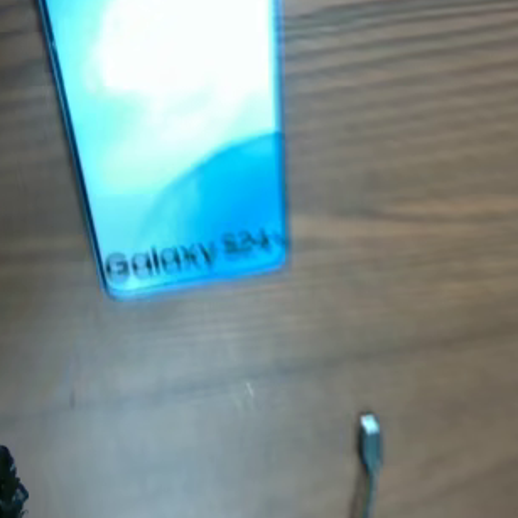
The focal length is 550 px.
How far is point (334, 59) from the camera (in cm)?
20.9
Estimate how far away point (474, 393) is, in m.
0.32
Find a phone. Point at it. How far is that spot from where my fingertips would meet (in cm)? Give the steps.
Where the fingertips would meet: at (281, 477), depth ≈ 9.5 cm
Phone: at (162, 43), depth ≈ 17.9 cm
Ahead = object depth − fingertip depth = 17.9 − 9.5 = 8.4 cm
Right of the fingertips ≈ -4.0 cm
Down from the fingertips ≈ -11.3 cm
Total distance = √(ahead² + right² + down²) = √(8.4² + (-4.0)² + (-11.3)²) = 14.6 cm
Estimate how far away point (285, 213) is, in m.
0.22
